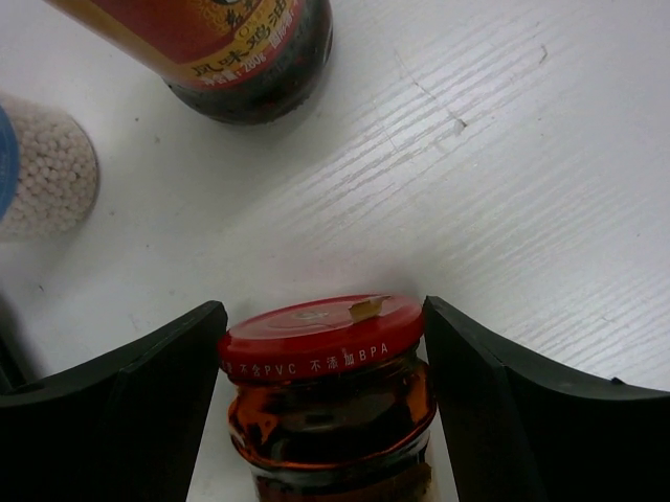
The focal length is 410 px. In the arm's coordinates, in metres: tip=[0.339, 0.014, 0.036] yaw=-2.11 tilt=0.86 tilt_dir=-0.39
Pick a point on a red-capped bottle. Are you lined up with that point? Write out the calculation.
Red-capped bottle: pixel (331, 413)
Going straight down, the gripper lands at: (323, 307)
Offset right in the picture ≈ 0.011 m
Offset up in the picture ≈ -0.020 m
Picture right, in the arm's axes = (cos(yaw), sin(yaw)) = (cos(-2.11), sin(-2.11)) = (-0.513, -0.858)
Picture up, in the arm's axes = (-sin(yaw), cos(yaw)) = (0.858, -0.513)
Move = offset right × picture right + offset up × picture up = 0.011 × (-0.513, -0.858) + (-0.020) × (0.858, -0.513) = (-0.023, 0.001) m
Target = tip + move = (0.339, 0.014) + (-0.023, 0.001) = (0.316, 0.015) m
Distance to move = √((-0.023)² + 0.001²) = 0.023 m
Lined up (within 0.02 m)? 0.023 ≥ 0.02, so no
